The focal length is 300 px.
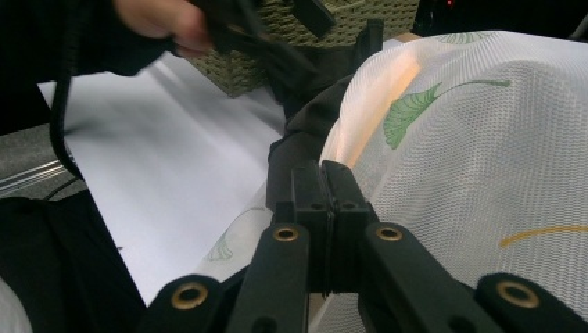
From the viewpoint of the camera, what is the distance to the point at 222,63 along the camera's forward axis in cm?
34.9

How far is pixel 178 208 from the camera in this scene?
0.834 ft

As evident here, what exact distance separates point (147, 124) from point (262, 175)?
0.488 feet

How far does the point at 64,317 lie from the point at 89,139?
0.166 m

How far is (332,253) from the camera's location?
0.083 meters

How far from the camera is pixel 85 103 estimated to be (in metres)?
0.349

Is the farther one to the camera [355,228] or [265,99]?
[265,99]

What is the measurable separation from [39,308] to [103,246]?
0.252ft

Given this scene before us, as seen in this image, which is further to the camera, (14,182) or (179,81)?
(14,182)

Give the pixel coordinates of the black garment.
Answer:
(291, 146)

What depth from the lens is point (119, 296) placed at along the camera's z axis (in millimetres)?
280

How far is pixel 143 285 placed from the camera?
208 mm

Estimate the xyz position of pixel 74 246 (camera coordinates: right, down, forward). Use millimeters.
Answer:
(-224, 81, 306)

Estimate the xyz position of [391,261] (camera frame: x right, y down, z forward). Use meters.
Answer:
(0.020, 0.019, 0.061)

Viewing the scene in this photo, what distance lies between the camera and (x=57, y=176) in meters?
1.118

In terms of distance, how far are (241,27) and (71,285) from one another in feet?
0.897

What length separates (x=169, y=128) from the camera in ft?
1.069

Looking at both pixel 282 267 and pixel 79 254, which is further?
pixel 79 254
